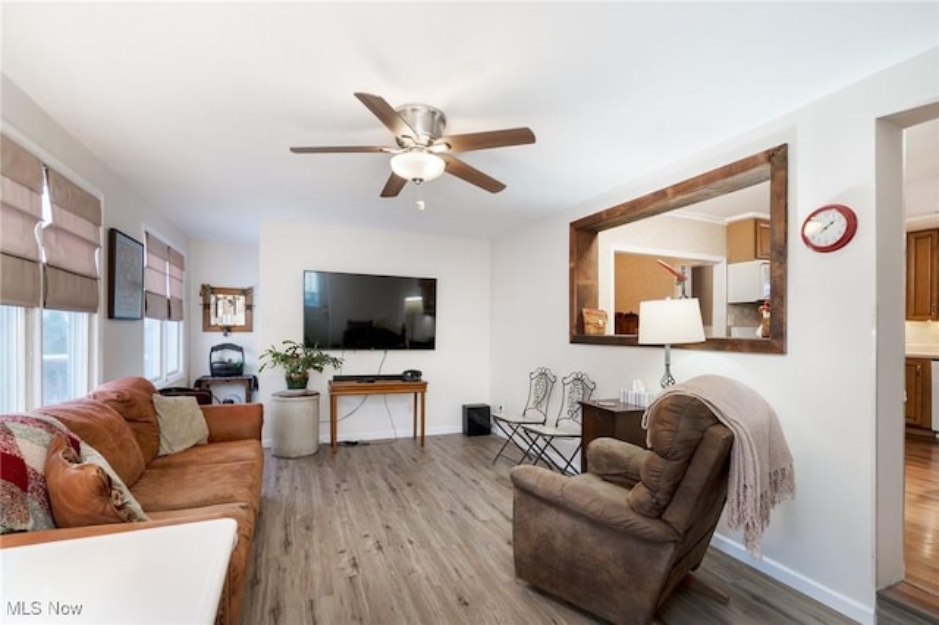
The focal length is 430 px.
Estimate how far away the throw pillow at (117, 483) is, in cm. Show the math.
Opposite edges: (78, 440), (139, 521)
True size ≈ 34.4 cm
Size in the image = √((139 - 78)² + (521 - 440)²) = 101 px
Distance from the camera = focal length · true size / size in the image = 430 · 34.4 / 101 = 146.5 cm
